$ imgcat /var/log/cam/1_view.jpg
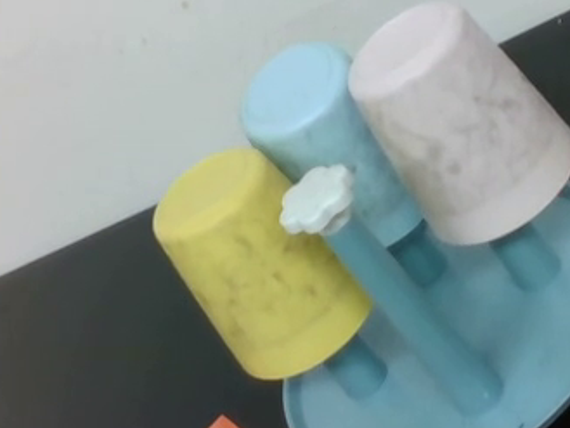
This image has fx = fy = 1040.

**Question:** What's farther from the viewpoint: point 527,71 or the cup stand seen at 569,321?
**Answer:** point 527,71

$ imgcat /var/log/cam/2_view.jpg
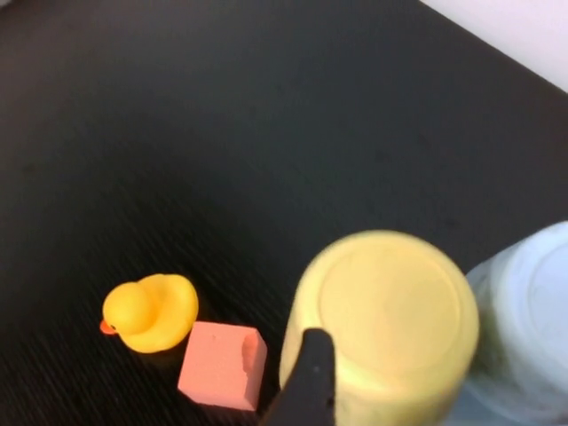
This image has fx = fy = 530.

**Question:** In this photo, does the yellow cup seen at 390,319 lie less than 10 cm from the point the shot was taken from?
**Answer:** no

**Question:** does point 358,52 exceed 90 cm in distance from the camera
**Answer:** no

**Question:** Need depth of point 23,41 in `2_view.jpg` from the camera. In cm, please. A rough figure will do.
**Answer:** ~46 cm

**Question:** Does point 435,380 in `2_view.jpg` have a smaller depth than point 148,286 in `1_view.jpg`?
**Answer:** yes

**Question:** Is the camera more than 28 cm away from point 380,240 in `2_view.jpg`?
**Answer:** no

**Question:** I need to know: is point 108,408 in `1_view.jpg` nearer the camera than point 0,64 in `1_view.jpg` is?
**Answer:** yes

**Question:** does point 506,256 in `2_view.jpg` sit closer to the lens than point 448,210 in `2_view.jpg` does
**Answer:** yes

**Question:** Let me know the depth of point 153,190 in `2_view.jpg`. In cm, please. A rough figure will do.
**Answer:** ~37 cm

